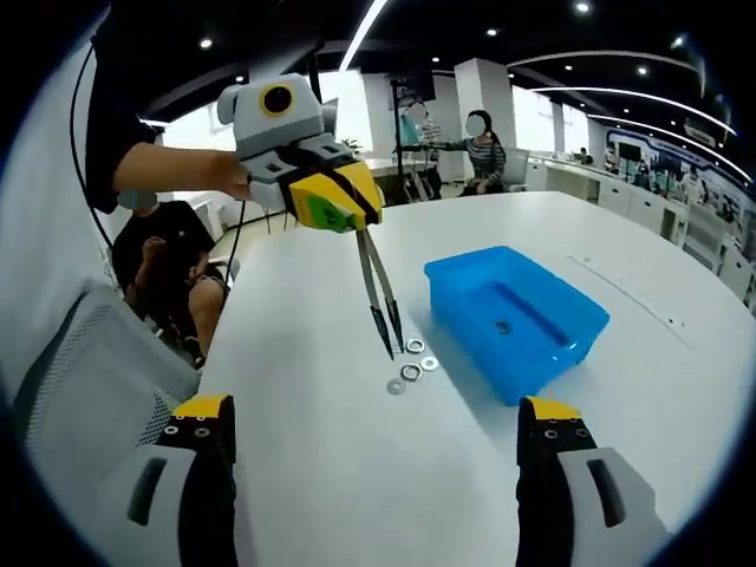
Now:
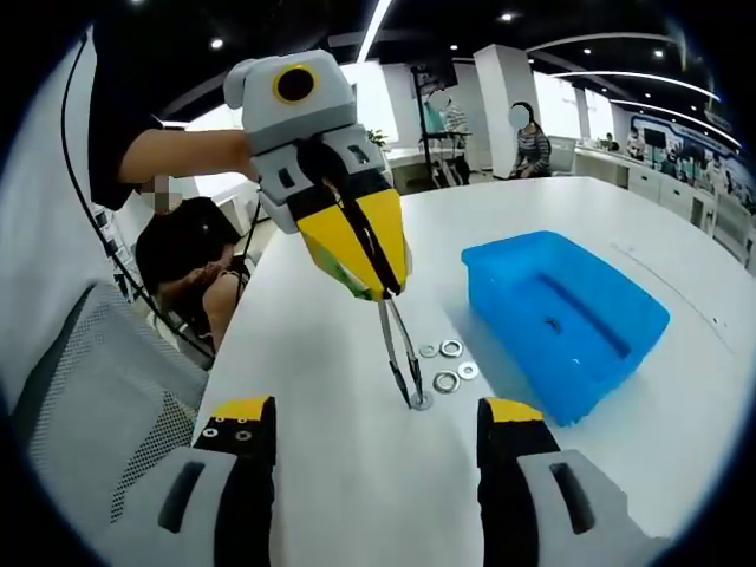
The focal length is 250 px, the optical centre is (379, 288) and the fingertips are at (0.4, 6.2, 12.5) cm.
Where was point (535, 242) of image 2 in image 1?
[491, 256]
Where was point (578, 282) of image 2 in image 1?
[528, 290]
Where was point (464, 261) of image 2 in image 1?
[427, 273]
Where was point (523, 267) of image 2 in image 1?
[480, 278]
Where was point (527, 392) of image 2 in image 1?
[481, 380]
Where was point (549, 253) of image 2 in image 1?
[503, 265]
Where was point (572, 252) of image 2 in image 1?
[523, 264]
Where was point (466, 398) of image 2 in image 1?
[427, 386]
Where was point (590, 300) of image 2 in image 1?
[538, 305]
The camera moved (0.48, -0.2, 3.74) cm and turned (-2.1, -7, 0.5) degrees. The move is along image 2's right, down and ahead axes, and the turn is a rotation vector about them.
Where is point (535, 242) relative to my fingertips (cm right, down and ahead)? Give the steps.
Same point in image 1: (491, 256)
Lens distortion: too large to triangulate
Estimated depth ≈ 22.0 cm
Right of the camera ≈ 16.2 cm
Down from the camera ≈ -4.7 cm
Offset = (right, down, depth) - fingertips = (16.2, -4.7, 22.0) - (0.4, 6.2, 12.5) = (15.8, -10.9, 9.5) cm
Between the fingers? no
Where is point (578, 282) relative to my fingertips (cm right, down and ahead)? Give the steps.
Same point in image 1: (528, 290)
Lens distortion: too large to triangulate
Estimated depth ≈ 18.8 cm
Right of the camera ≈ 19.5 cm
Down from the camera ≈ -0.5 cm
Offset = (right, down, depth) - fingertips = (19.5, -0.5, 18.8) - (0.4, 6.2, 12.5) = (19.1, -6.7, 6.3) cm
Between the fingers? no
